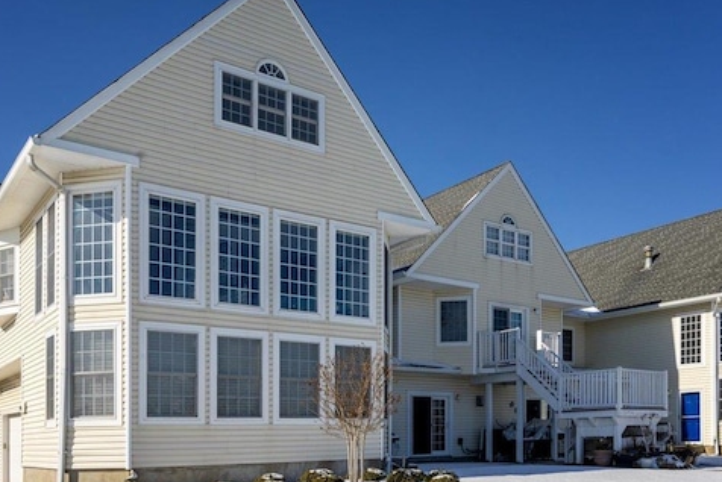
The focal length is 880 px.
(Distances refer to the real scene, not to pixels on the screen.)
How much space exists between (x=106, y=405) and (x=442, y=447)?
14061 mm

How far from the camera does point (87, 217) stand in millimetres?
16512

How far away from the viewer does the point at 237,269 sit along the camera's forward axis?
17.8 metres

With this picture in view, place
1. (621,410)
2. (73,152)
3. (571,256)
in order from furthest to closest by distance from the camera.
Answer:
1. (571,256)
2. (621,410)
3. (73,152)

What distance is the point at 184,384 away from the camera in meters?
16.8

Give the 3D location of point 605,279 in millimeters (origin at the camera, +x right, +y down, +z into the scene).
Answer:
(10444, 1649, 37778)

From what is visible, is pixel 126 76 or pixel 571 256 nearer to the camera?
pixel 126 76

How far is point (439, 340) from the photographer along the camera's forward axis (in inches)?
1096

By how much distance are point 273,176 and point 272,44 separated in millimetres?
2878

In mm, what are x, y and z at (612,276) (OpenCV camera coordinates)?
(10676, 1516, 37689)

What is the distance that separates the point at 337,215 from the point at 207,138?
355cm

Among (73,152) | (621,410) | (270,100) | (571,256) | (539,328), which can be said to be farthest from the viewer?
(571,256)

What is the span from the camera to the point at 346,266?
64.5 ft

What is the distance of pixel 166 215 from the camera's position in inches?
665

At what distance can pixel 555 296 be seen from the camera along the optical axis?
3010 centimetres

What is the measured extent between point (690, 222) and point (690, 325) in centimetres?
621

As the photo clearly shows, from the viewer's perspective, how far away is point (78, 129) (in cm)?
1588

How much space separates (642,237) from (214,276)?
26.8 metres

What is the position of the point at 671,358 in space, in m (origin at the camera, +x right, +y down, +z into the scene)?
(11.54, 4.38, 33.02)

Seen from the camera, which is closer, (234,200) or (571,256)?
(234,200)

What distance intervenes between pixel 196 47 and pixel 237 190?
2.97 meters

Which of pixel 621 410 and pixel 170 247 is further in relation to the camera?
pixel 621 410

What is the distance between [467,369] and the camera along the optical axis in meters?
27.6
